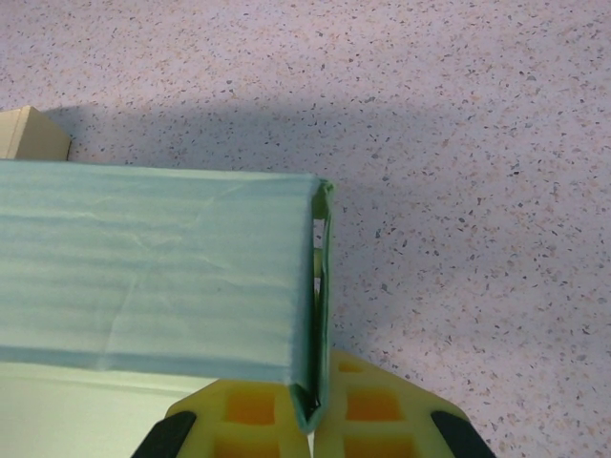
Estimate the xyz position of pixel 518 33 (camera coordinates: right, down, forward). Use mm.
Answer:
(142, -133, 247)

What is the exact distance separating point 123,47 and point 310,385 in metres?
0.352

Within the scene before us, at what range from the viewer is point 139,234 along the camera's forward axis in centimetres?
7.3

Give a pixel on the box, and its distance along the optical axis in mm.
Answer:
(153, 267), 70 mm

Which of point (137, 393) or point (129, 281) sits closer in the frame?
point (129, 281)

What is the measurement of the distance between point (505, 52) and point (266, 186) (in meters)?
0.245

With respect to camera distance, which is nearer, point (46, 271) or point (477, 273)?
point (46, 271)

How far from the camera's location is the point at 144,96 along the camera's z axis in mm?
295

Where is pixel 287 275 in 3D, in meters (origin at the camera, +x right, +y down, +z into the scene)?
(-0.003, 0.008, 0.068)

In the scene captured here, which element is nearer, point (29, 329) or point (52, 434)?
point (29, 329)

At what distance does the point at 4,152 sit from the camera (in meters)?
0.245

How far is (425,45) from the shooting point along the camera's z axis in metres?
0.259

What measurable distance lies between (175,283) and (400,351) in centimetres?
15.5

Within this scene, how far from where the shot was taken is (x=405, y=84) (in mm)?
251

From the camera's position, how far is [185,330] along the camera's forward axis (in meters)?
0.064

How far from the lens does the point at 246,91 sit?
0.906 feet

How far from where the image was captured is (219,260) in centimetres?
7.0

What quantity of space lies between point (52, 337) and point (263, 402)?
4.0cm
